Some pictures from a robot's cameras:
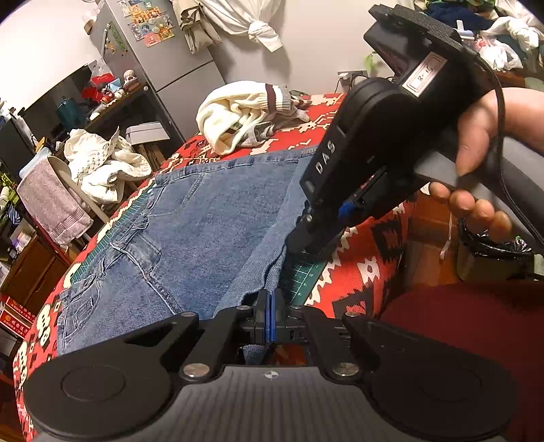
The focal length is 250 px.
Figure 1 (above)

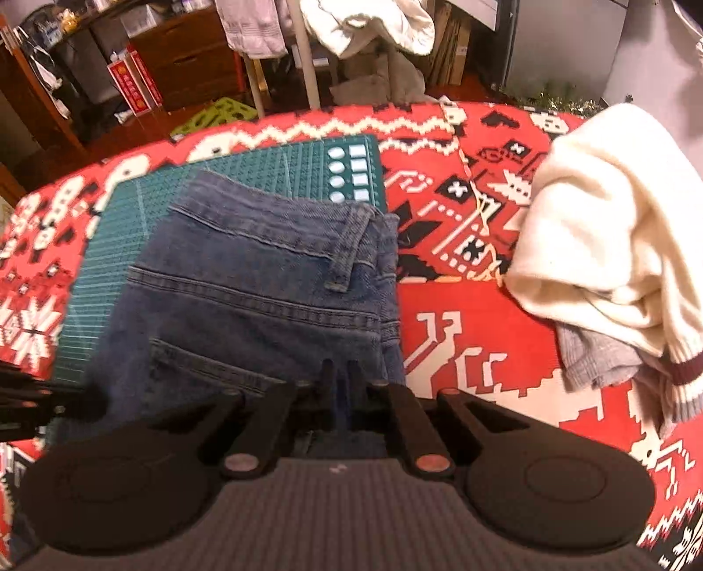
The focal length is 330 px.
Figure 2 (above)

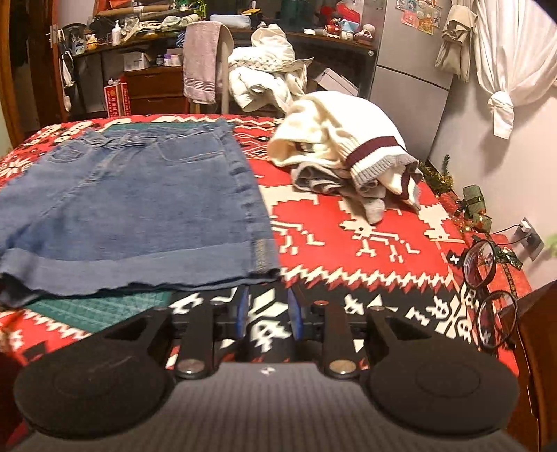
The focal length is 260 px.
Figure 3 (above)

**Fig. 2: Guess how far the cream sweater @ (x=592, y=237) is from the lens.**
13.3 centimetres

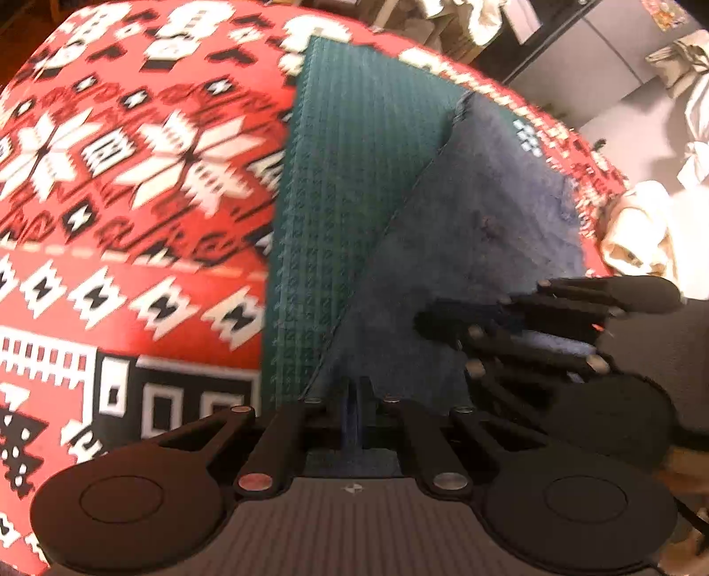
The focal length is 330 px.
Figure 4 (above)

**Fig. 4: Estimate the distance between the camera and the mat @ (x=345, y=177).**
21.8 centimetres

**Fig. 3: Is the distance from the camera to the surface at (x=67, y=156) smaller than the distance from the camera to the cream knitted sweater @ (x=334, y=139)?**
No

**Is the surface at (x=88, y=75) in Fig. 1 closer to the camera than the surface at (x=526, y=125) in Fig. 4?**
No

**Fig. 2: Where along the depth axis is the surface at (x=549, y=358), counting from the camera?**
17.2 centimetres

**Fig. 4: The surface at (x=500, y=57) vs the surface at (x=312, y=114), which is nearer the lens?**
The surface at (x=312, y=114)

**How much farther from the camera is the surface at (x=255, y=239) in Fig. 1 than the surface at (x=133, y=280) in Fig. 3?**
7.3 centimetres

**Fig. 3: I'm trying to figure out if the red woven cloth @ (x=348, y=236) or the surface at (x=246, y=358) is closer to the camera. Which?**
The surface at (x=246, y=358)

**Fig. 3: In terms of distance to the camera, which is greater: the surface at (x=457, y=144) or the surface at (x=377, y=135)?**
The surface at (x=457, y=144)

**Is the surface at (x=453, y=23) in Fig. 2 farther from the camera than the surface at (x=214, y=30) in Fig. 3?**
Yes

